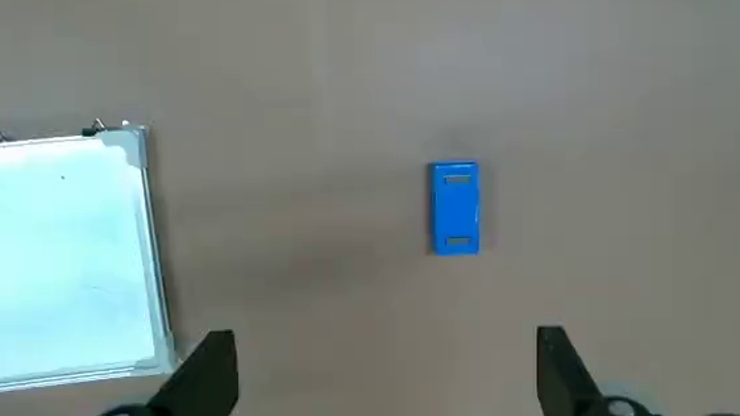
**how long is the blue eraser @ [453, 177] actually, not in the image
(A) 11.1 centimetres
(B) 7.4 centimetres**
A

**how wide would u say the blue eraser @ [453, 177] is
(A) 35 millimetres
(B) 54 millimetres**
B

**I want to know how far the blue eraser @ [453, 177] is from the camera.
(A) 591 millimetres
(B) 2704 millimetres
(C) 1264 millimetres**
A

